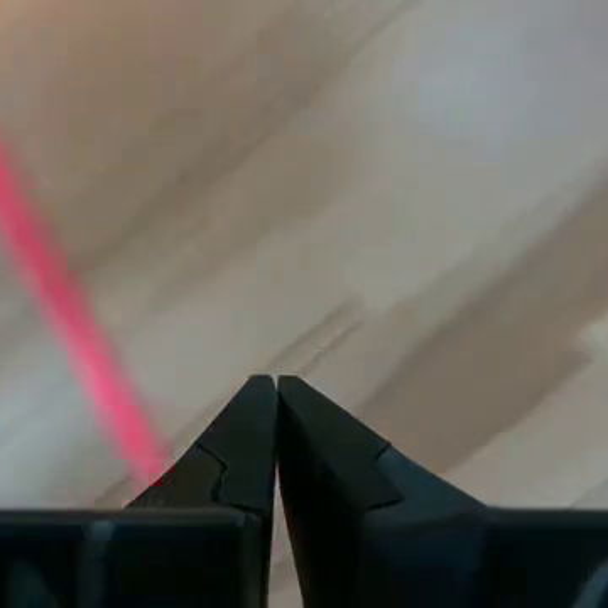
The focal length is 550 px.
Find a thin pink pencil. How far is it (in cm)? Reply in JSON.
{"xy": [36, 252], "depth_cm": 16.6}
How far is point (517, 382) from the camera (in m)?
0.177
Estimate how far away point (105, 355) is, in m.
0.174
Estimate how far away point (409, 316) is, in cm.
17.2
